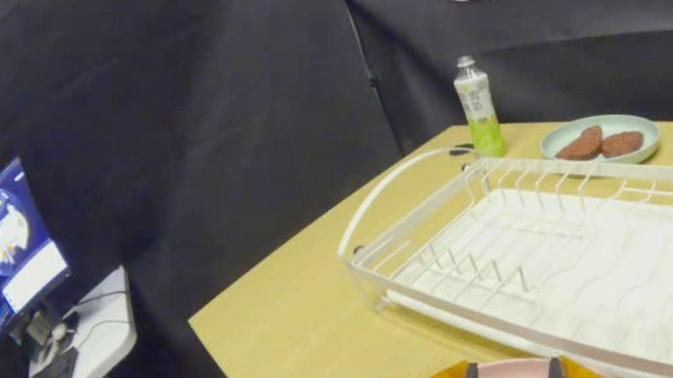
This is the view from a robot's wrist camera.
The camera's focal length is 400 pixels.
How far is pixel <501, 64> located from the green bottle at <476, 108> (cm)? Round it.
29 centimetres

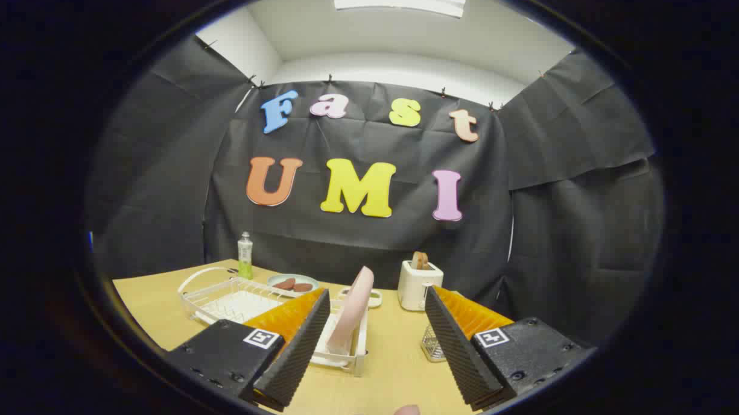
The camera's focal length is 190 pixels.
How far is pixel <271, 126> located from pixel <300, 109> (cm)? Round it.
21 centimetres

